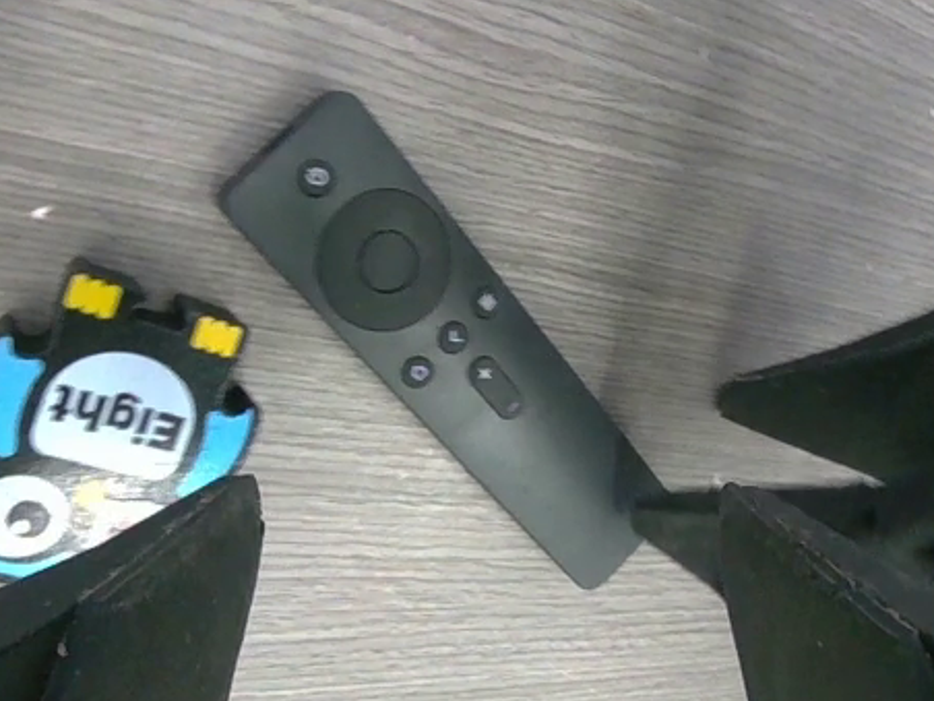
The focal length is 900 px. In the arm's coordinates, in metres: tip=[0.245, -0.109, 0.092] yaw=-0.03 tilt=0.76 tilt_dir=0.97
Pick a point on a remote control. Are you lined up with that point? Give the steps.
Remote control: at (432, 336)
Going straight down, the gripper lands at: (335, 389)
Error right in the image: about 0.017 m
Error up in the image: about 0.017 m
Image right, in the arm's axes = (cos(yaw), sin(yaw)) = (cos(-0.03), sin(-0.03)) = (1.000, -0.030)
Image up, in the arm's axes = (-sin(yaw), cos(yaw)) = (0.030, 1.000)
Move = error right * image right + error up * image up = 0.017 * (1.000, -0.030) + 0.017 * (0.030, 1.000) = (0.018, 0.016) m
New position = tip + move = (0.245, -0.109) + (0.018, 0.016) = (0.263, -0.093) m
Length of the move = sqrt(0.018^2 + 0.016^2) = 0.024 m
Lined up (within 0.02 m)? 0.024 >= 0.02, so no
